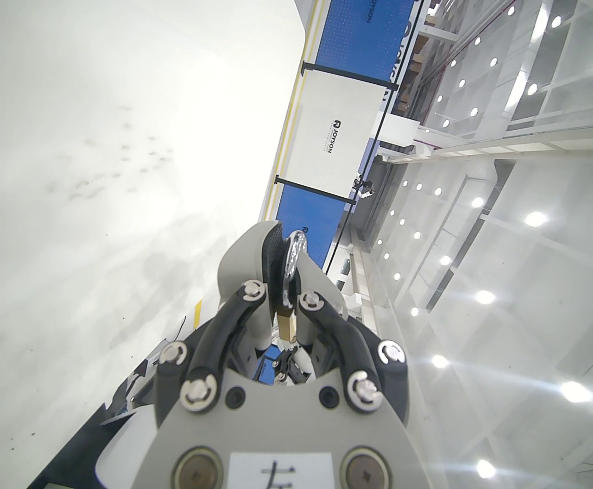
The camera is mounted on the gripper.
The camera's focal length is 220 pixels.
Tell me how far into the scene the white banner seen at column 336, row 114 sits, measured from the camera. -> I'd say 297.2 centimetres.
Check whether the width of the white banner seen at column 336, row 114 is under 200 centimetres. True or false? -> true
